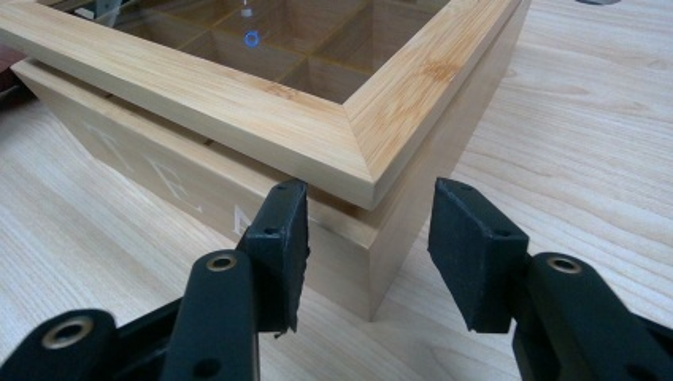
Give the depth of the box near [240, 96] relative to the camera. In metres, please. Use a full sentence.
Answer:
The scene depth at the box near [240, 96] is 0.11 meters.
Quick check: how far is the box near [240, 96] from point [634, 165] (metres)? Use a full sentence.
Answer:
Measured in 3D, the distance from the box near [240, 96] to point [634, 165] is 0.23 meters.
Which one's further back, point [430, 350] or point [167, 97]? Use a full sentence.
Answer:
For point [430, 350] versus point [167, 97], the deeper object is point [430, 350].
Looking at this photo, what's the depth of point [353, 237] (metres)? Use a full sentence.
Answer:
The camera sees point [353, 237] at a depth of 0.10 meters.
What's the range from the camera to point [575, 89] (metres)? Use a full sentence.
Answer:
The depth of point [575, 89] is 0.25 meters.
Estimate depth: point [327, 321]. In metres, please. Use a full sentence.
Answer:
Point [327, 321] lies at roughly 0.17 meters from the camera.
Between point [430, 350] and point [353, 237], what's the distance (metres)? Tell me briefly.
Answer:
Straight-line distance, point [430, 350] to point [353, 237]: 0.09 meters.
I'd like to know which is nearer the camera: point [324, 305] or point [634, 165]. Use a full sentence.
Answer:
Weighing point [324, 305] against point [634, 165] for camera distance, the nearer is point [324, 305].
